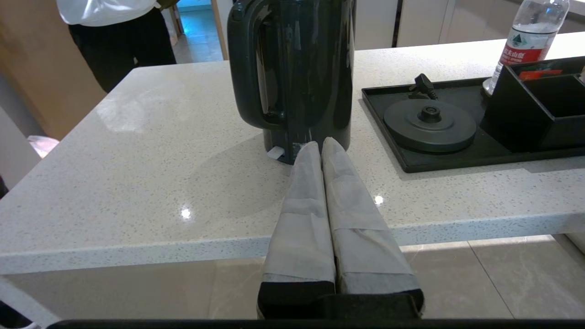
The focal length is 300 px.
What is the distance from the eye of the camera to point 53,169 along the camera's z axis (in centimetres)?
47.2

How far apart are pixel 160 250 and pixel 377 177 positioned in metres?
0.291

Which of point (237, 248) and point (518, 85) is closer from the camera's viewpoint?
point (237, 248)

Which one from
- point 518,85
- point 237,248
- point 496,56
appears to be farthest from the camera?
point 496,56

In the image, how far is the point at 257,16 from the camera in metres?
0.281

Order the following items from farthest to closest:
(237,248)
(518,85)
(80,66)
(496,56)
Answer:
(80,66)
(496,56)
(518,85)
(237,248)

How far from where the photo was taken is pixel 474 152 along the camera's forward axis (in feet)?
1.425

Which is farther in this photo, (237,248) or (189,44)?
(189,44)

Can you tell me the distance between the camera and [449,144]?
1.401 ft

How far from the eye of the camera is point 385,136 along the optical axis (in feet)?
1.576

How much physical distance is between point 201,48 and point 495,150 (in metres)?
4.072

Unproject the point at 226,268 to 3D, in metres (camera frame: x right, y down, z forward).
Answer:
(-0.284, 0.442, 1.285)

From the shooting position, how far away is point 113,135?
21.25 inches

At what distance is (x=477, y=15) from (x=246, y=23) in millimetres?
1839

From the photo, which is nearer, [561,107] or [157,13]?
[561,107]

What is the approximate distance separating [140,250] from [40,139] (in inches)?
79.13

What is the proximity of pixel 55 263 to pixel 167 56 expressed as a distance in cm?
146.2

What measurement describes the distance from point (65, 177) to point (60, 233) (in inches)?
4.77

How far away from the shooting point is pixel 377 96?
58.4 centimetres

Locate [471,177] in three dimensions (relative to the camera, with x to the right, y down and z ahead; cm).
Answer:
(24.0, 1.6, 39.6)

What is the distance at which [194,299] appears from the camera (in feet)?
3.870

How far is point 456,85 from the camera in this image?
0.589 meters

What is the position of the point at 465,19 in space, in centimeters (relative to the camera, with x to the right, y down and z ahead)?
(101.1, -85.3, 172.7)
